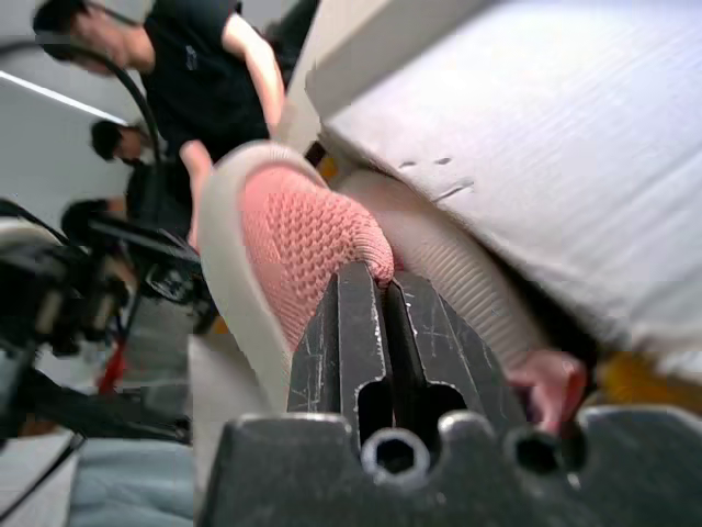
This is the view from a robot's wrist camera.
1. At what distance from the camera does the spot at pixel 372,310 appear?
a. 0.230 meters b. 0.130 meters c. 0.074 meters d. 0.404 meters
c. 0.074 meters
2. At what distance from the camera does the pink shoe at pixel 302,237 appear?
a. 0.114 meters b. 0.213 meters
a. 0.114 meters
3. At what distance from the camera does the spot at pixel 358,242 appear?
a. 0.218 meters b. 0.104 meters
b. 0.104 meters
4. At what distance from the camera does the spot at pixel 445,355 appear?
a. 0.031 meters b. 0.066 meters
b. 0.066 meters
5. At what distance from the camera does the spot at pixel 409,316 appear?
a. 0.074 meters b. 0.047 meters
a. 0.074 meters
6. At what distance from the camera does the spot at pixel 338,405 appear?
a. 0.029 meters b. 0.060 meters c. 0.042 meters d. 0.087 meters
b. 0.060 meters
